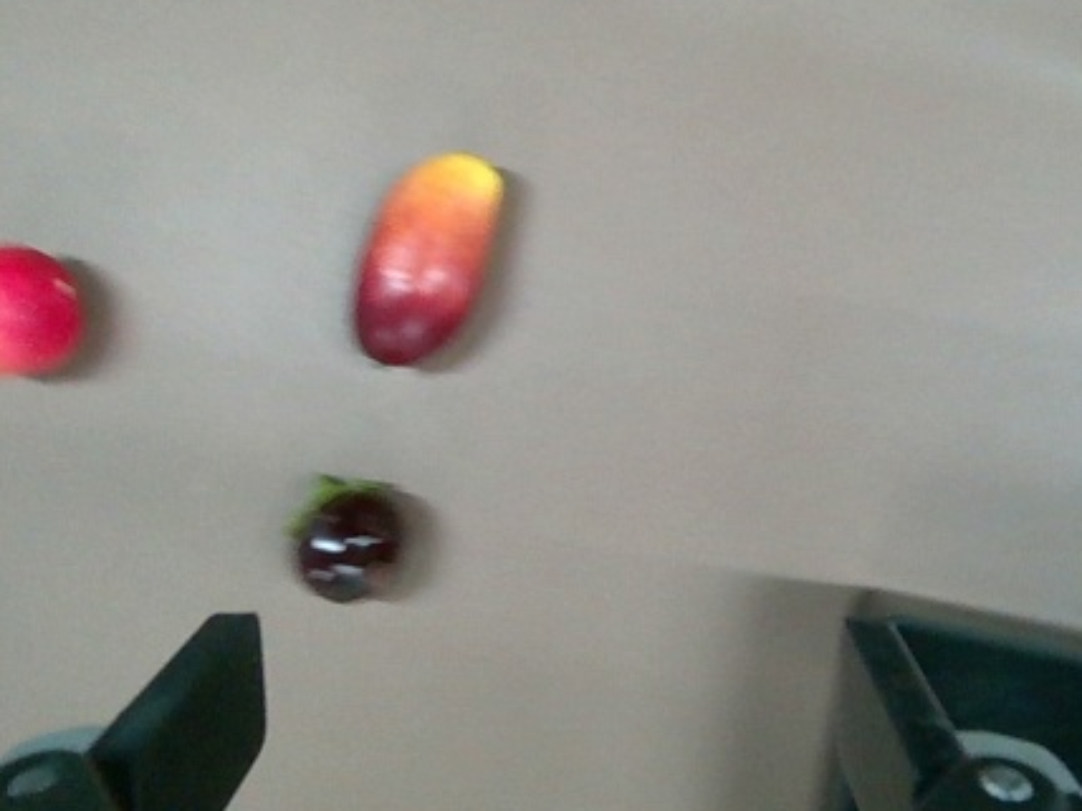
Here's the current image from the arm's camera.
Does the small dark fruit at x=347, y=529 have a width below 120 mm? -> Yes
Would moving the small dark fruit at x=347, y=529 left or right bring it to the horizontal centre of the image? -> Right
